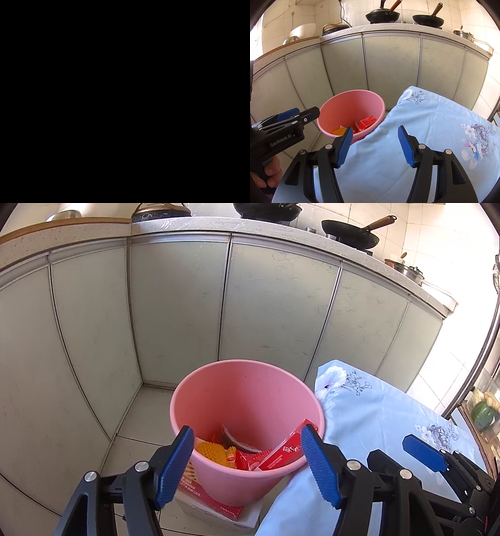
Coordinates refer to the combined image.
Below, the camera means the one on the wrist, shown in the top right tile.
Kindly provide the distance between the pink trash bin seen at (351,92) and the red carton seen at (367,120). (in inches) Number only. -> 7.1
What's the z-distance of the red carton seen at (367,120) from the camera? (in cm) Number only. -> 24.1
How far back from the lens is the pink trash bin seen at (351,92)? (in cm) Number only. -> 37.8
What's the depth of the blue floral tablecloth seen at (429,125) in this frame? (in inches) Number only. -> 9.0
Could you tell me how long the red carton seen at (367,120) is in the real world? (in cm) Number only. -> 5.5
